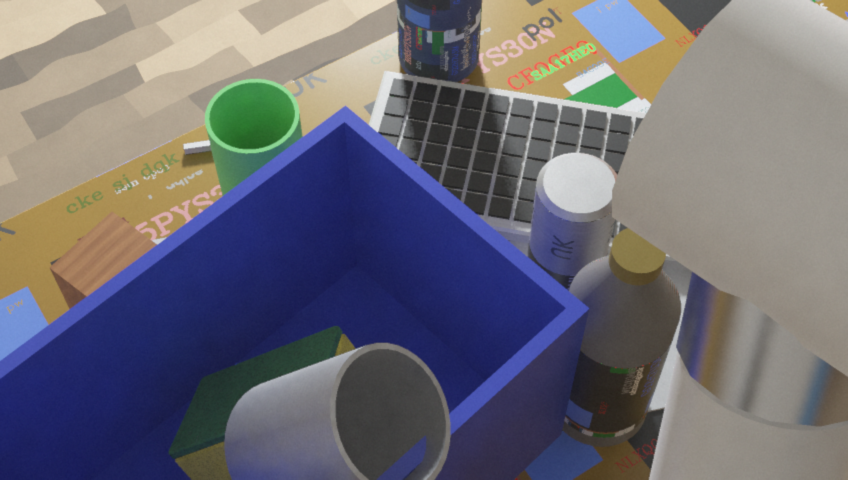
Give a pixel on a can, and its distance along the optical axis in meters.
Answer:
[571, 215], 0.770 meters

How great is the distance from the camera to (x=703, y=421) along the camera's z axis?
1.405ft

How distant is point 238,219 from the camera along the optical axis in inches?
29.26

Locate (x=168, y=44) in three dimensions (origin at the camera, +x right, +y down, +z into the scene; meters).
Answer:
(-0.382, -0.292, 1.869)

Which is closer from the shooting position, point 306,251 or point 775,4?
point 775,4

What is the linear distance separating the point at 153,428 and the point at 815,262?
1.859 ft

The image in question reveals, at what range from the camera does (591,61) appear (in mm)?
1012

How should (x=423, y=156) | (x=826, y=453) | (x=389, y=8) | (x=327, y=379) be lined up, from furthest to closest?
(x=389, y=8), (x=423, y=156), (x=327, y=379), (x=826, y=453)

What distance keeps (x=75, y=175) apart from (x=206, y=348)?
3.276 ft

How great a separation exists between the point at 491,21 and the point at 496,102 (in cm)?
10.3

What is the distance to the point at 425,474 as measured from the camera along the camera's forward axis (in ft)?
2.062

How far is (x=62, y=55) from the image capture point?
185.8 centimetres

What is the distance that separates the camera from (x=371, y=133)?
0.757 m

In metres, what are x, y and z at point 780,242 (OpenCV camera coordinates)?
(0.104, 0.001, 0.366)

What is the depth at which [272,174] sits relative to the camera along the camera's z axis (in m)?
0.740

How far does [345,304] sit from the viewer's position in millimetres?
885

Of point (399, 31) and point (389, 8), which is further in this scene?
point (389, 8)

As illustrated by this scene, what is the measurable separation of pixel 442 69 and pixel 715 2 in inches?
9.82
